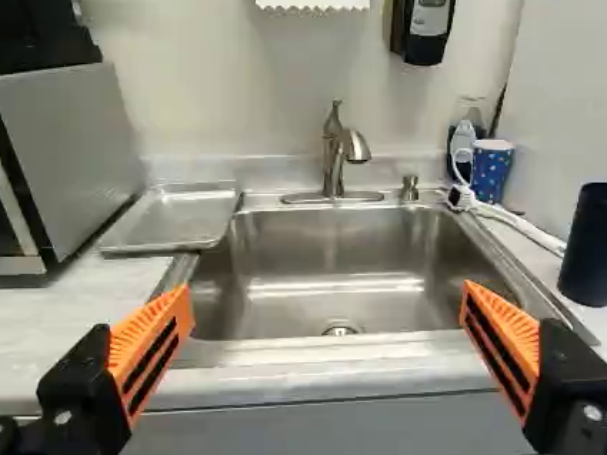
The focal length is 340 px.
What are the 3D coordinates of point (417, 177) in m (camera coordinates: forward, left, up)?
(0.835, -0.287, 0.126)

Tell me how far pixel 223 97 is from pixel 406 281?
0.651 metres

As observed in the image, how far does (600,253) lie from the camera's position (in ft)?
1.470

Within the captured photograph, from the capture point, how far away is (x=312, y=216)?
830mm

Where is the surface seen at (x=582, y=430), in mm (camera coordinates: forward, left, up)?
(96, -82, -59)

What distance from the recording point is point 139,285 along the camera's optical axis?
584mm

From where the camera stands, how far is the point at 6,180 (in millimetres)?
501

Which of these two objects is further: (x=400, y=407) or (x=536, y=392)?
(x=400, y=407)

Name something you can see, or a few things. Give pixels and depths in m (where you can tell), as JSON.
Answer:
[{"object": "white cord", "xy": [517, 223]}, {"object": "smaller blue patterned cup", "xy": [490, 169], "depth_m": 0.746}, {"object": "steel sink", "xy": [340, 271], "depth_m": 0.878}, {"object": "shallow metal tray", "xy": [180, 217], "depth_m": 0.767}, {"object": "faucet", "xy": [340, 151]}]

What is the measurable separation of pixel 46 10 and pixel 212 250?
50.7cm

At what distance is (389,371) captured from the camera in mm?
420

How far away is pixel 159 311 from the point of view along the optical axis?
0.511 ft

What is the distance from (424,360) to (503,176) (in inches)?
21.06

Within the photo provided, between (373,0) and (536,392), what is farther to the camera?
(373,0)

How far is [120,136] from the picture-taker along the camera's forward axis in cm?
80.1

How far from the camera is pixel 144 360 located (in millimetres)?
142

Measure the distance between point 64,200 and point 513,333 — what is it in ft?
2.281

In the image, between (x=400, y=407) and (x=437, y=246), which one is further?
(x=437, y=246)
